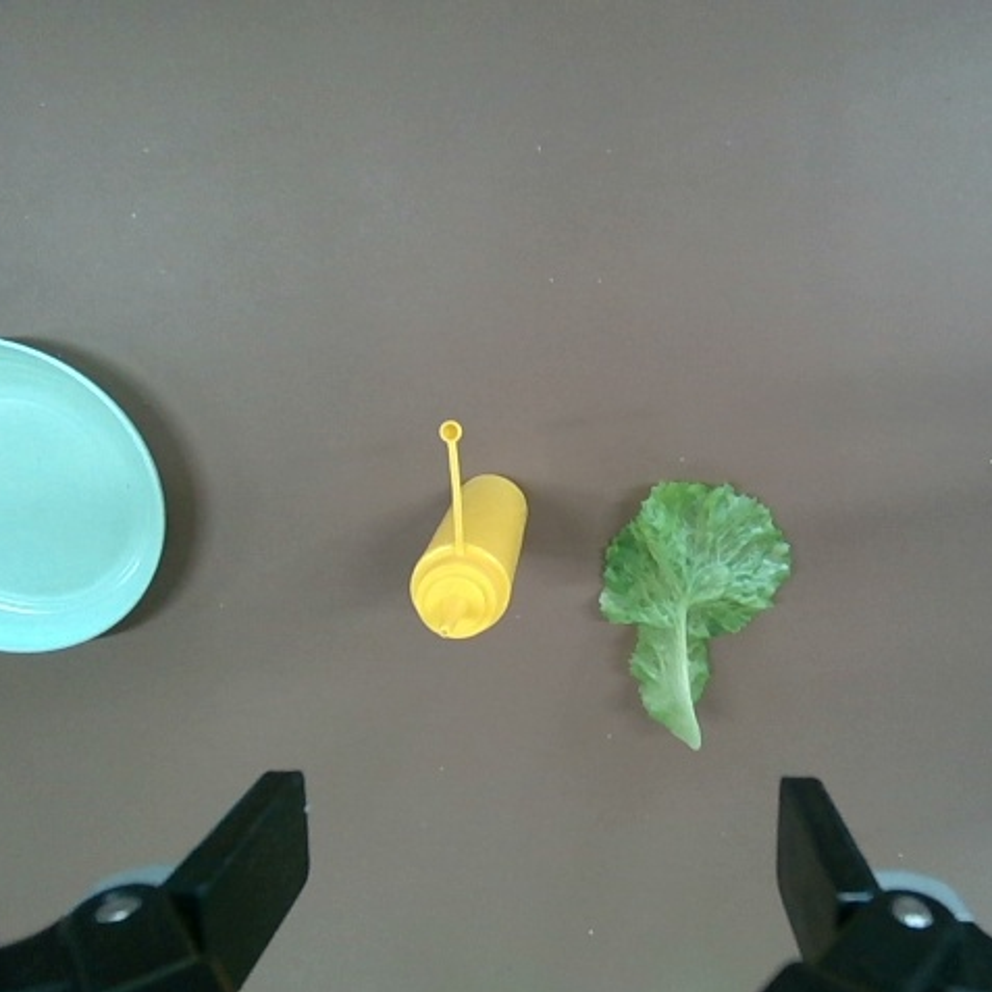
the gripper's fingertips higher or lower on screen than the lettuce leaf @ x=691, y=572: Lower.
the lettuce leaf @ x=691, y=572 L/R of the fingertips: Right.
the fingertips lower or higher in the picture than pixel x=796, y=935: Higher.
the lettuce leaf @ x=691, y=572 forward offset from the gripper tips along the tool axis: 34.7 centimetres.
